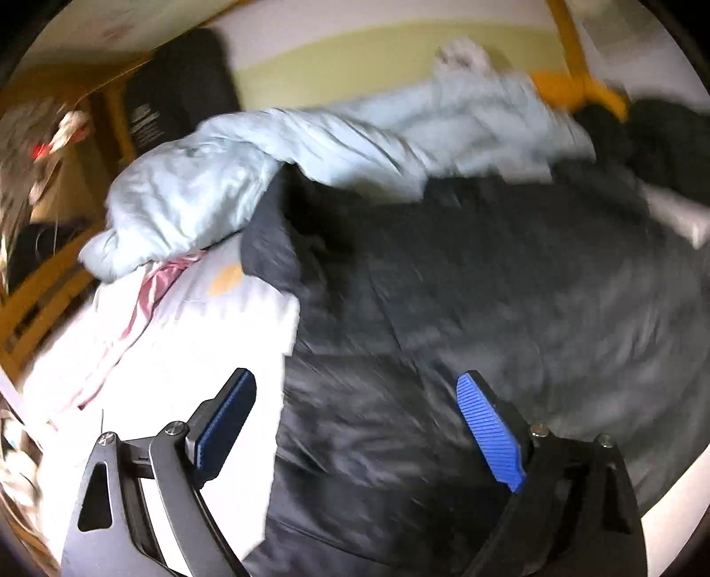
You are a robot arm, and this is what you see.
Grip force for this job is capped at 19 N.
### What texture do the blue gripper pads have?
fine parallel ridges

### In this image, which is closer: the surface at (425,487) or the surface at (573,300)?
surface at (425,487)

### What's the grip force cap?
The grip force cap is 19 N.

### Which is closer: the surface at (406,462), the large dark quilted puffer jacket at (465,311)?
surface at (406,462)

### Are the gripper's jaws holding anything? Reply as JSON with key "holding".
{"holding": false}

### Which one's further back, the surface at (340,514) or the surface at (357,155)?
surface at (357,155)

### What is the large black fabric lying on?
a bed

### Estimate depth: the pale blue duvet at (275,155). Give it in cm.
56.8

